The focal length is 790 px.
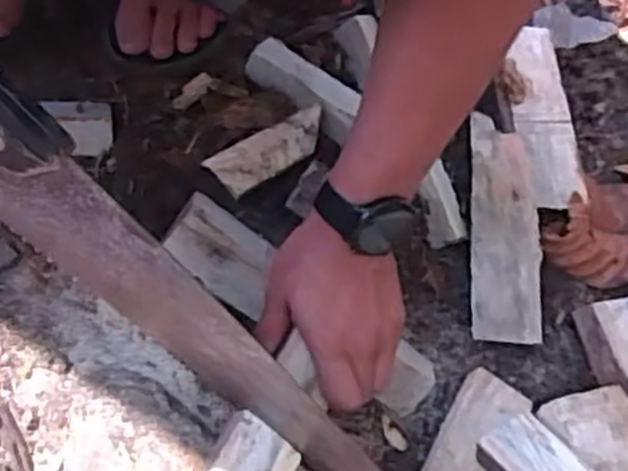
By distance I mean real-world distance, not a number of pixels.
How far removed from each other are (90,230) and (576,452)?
356mm

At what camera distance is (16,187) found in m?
0.418

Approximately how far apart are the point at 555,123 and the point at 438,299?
0.169 meters

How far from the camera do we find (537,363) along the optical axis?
64.6 centimetres

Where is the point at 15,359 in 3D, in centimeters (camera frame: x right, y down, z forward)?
(-21.2, 8.8, 53.9)

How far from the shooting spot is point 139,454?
1.675 ft

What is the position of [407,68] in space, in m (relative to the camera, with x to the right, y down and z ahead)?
(0.050, -0.096, 0.460)

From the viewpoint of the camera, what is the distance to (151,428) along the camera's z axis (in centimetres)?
51.3

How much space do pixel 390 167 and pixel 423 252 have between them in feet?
0.476

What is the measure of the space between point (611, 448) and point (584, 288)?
120mm

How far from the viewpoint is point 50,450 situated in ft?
1.727

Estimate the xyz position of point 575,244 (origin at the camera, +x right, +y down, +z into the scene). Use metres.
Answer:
(0.186, 0.002, 0.651)

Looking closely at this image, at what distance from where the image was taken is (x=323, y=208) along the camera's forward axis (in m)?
0.533

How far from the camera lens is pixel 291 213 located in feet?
2.011

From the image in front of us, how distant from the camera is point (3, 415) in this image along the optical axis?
52.9 centimetres

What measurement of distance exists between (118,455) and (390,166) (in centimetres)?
25.2

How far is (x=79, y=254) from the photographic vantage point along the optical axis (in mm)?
450
